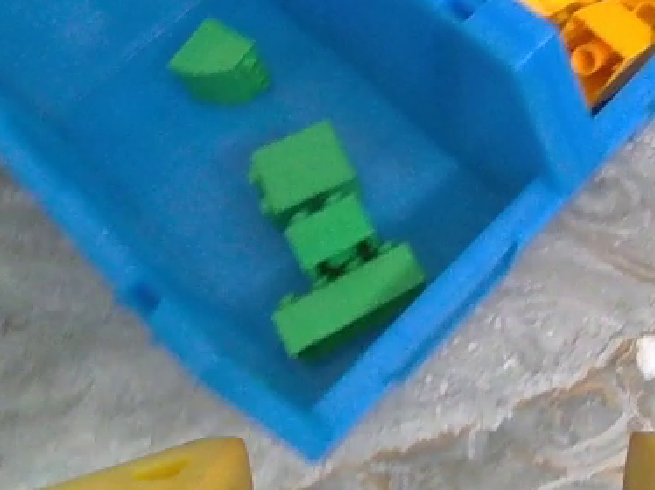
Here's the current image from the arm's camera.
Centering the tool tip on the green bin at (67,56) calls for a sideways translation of 6.9 inches left.
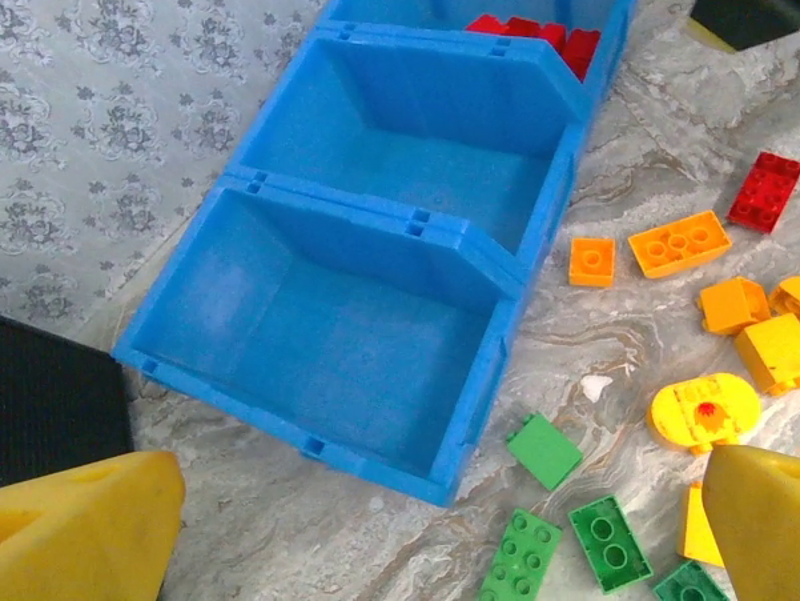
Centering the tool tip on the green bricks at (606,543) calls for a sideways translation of 4.1 inches right.
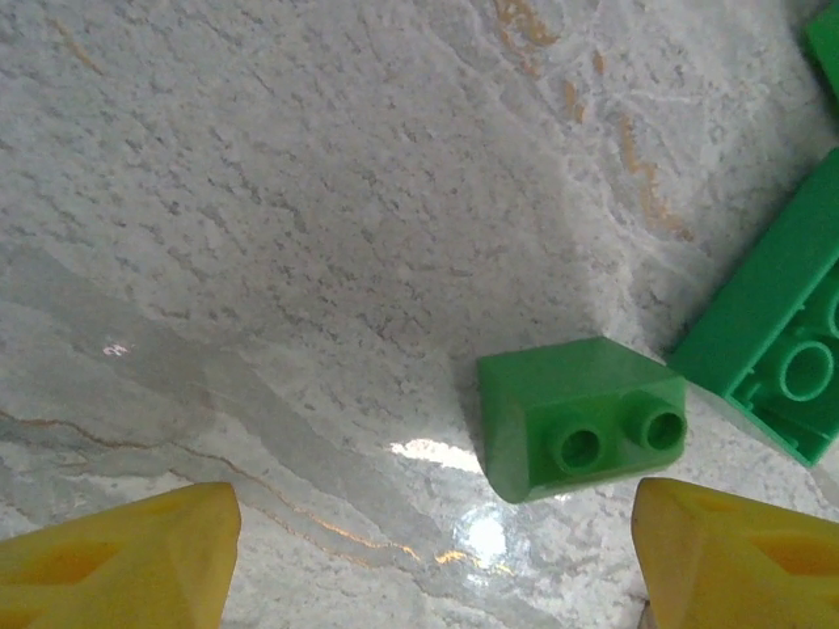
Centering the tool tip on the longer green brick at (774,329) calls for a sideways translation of 2.7 inches right.
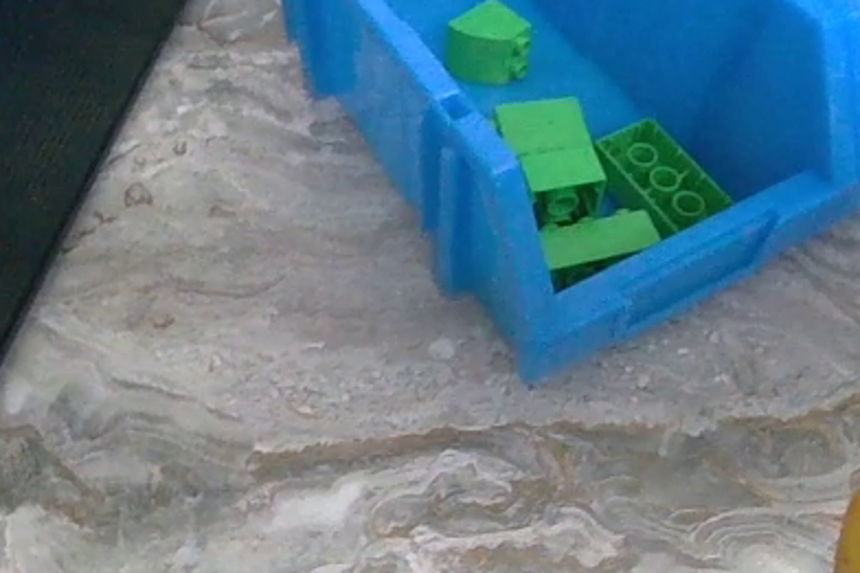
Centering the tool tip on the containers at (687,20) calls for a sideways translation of 5.0 inches right.
